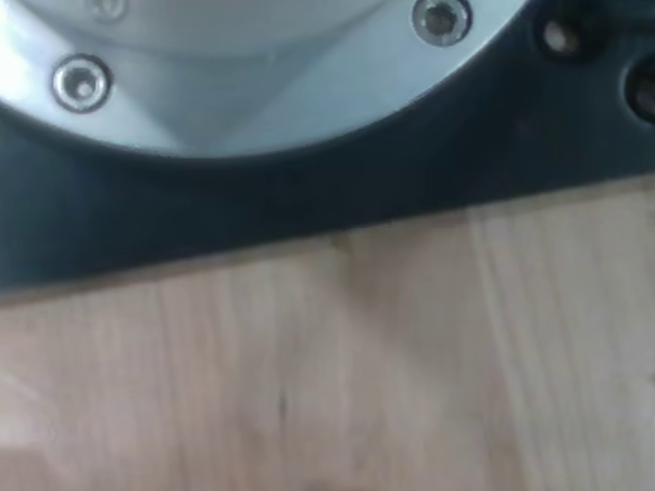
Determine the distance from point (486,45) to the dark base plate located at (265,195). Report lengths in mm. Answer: 38
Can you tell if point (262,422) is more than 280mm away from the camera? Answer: no
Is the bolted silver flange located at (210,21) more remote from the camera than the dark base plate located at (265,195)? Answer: no
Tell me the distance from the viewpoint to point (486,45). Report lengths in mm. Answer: 163
